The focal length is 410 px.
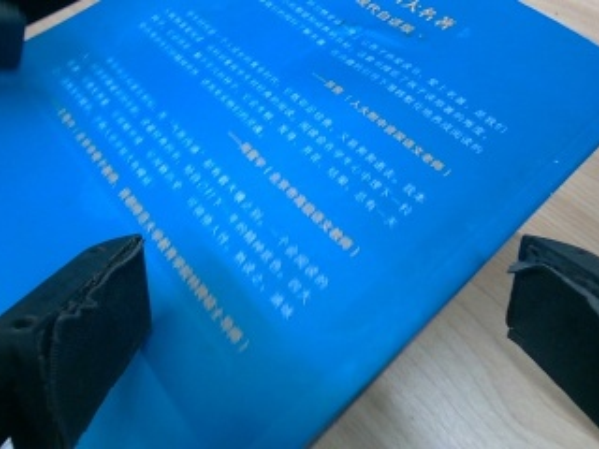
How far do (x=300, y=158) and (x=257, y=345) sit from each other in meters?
0.05

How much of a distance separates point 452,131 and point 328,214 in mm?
42

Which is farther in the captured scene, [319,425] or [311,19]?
[311,19]

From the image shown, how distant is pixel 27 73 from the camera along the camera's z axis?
0.470 ft

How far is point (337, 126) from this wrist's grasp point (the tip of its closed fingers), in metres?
0.03

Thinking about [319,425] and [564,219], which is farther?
[564,219]

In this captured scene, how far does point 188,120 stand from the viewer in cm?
12.2

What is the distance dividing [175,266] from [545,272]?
0.254 ft

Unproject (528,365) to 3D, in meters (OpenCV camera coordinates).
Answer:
(0.102, 0.063, 0.182)

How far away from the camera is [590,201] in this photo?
0.725 ft

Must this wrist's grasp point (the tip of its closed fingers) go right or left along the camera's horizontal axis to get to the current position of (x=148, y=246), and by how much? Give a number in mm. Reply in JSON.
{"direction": "left", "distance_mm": 44}

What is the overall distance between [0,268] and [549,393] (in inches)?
8.15

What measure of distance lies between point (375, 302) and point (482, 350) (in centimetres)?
12.6

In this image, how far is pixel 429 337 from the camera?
191 mm

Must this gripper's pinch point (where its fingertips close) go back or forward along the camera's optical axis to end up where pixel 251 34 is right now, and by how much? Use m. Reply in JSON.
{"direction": "forward", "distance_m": 0.033}

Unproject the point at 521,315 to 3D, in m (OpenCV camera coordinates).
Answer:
(0.045, 0.018, 0.083)

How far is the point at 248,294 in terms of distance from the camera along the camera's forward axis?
0.09 meters

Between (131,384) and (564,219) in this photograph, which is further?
(564,219)

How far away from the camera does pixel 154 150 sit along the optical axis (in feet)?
0.38

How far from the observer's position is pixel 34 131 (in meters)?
0.13

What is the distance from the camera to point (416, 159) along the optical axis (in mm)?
104

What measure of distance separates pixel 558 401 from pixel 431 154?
13.9 centimetres

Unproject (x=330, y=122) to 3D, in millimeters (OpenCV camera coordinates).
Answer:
(9, -29, 115)

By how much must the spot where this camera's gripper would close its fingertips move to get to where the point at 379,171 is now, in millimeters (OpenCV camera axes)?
(13, -20, -9)

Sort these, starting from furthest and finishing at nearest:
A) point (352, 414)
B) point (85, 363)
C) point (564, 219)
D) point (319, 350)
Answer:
1. point (564, 219)
2. point (352, 414)
3. point (319, 350)
4. point (85, 363)

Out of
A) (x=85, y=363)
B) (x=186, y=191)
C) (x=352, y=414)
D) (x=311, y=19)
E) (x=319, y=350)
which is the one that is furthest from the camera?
(x=352, y=414)

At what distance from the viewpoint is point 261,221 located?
0.325 ft
